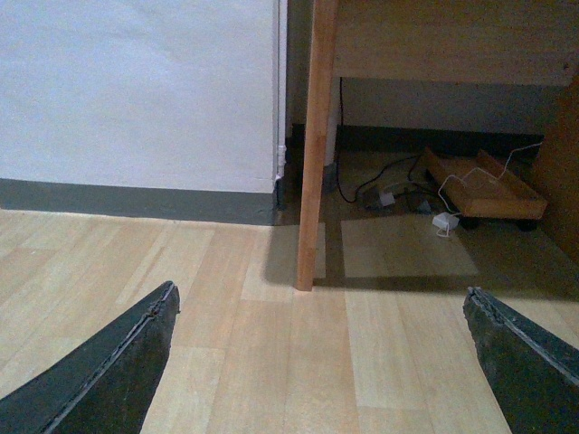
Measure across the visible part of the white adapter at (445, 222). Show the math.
Physical size ≈ 7.0 cm
Edges: (434, 216), (455, 227)
Size in the image = √((455 − 434)² + (227 − 216)²) = 24 px
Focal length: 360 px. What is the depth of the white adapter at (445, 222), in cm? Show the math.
Depth = focal length × physical size ÷ size in the image = 360 × 7.0 ÷ 24 = 105.0 cm
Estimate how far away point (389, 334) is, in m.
0.750
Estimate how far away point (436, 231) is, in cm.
109.3
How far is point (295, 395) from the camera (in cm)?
62.9
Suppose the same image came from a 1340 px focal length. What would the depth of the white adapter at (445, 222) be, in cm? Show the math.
Depth = focal length × physical size ÷ size in the image = 1340 × 7.0 ÷ 24 = 390.8 cm
